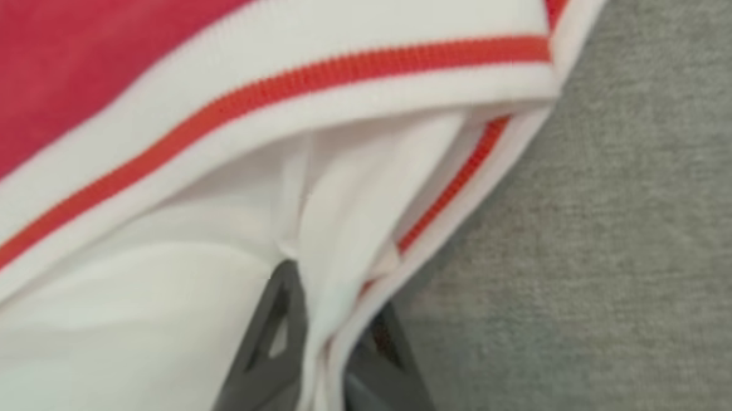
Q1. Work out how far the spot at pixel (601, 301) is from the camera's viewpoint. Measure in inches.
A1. 3.6

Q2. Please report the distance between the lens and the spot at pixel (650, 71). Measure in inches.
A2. 3.8

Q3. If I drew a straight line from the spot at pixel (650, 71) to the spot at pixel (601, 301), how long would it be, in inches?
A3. 1.4

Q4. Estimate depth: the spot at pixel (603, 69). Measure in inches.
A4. 3.8

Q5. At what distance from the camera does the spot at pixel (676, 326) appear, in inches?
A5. 3.5

